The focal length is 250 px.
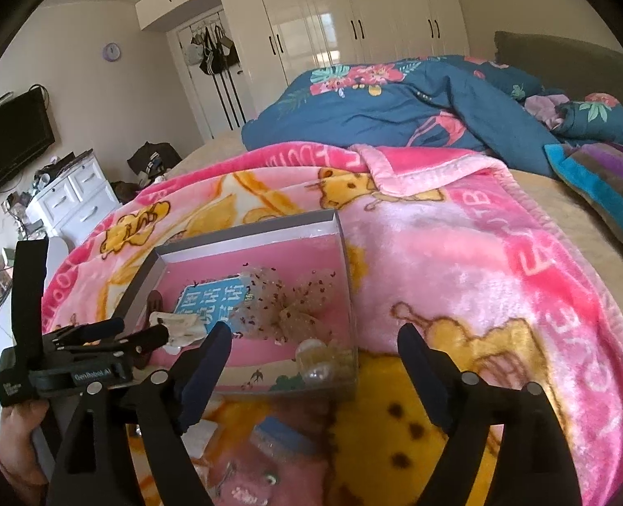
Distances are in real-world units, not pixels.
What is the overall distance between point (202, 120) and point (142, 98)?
3.604 feet

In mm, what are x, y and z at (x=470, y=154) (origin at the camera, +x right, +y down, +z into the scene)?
(281, -178, 357)

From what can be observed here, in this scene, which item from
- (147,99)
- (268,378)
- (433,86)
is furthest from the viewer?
(147,99)

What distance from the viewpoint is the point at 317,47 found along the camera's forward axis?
183.5cm

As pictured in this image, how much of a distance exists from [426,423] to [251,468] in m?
0.138

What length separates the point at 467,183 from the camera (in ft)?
1.160

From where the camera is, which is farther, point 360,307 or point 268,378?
point 360,307

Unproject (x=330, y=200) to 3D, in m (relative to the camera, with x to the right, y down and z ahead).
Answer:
(0.031, -0.084, 0.398)

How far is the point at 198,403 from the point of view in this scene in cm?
7.1

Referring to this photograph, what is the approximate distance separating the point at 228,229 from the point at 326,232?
0.139 meters

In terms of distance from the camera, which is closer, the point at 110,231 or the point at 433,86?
the point at 433,86

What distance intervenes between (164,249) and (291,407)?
321mm

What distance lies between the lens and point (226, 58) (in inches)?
89.54

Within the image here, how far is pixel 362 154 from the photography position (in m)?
0.415

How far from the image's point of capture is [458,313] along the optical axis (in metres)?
0.199

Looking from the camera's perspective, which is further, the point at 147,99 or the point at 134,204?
the point at 147,99

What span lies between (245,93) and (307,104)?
2.841 m

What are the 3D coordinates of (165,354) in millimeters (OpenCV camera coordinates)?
(-169, 115, 236)

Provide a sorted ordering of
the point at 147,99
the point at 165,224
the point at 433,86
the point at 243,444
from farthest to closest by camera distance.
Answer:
the point at 147,99 > the point at 165,224 > the point at 433,86 > the point at 243,444

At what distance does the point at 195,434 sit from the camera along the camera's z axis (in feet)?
0.490

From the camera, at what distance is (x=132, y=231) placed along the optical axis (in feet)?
1.680

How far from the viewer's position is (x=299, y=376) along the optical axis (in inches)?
7.80

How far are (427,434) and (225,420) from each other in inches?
6.50
